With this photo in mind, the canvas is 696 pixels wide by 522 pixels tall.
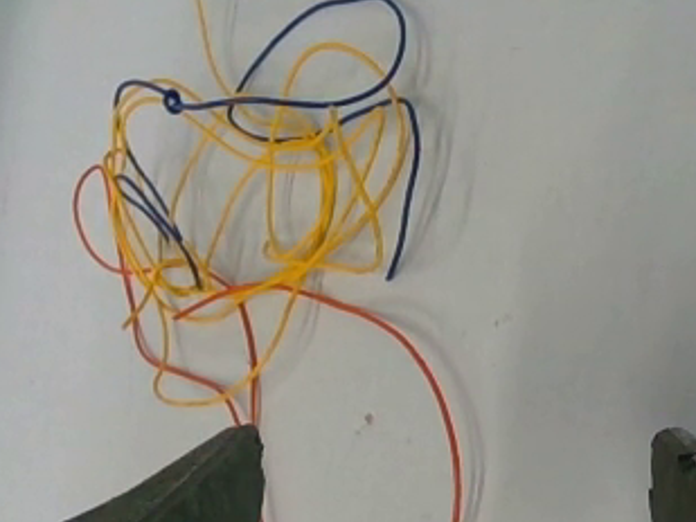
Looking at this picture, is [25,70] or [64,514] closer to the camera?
[64,514]

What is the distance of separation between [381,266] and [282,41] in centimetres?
11.0

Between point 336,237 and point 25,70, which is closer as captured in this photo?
point 336,237

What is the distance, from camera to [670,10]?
22.0cm

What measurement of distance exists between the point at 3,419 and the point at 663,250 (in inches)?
15.62

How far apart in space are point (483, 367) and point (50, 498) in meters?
0.278

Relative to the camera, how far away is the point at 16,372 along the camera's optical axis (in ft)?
1.605

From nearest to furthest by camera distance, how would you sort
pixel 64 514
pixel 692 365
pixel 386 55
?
pixel 692 365 → pixel 386 55 → pixel 64 514

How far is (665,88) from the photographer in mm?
217

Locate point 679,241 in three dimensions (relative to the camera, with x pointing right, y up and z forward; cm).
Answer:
(8.0, 0.5, 20.6)

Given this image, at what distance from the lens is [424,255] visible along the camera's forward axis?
10.66 inches

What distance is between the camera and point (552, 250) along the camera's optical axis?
23.4cm

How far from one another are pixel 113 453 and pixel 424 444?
0.623ft

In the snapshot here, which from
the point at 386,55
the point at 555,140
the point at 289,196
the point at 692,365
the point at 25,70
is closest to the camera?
the point at 692,365

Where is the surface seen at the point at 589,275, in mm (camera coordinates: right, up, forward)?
(62, -4, 224)

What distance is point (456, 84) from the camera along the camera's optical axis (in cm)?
27.3

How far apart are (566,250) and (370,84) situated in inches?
4.09

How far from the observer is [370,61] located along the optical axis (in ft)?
0.995

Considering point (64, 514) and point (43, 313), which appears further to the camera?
point (43, 313)

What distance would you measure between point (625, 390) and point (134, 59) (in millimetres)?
309

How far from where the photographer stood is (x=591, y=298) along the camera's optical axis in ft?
0.729

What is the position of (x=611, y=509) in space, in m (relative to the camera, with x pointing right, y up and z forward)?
(0.064, -0.061, 0.206)

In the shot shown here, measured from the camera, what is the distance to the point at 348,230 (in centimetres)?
29.7
